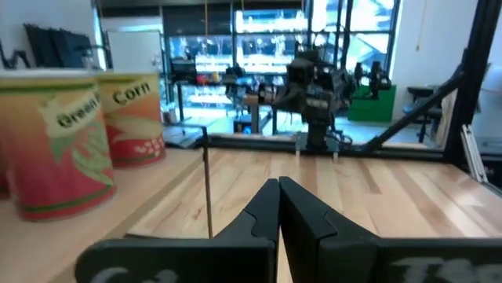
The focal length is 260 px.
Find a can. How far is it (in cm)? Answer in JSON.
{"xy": [129, 90], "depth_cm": 24.6}
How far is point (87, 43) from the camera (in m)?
3.96
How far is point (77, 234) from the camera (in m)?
0.16
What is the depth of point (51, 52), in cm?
353.2
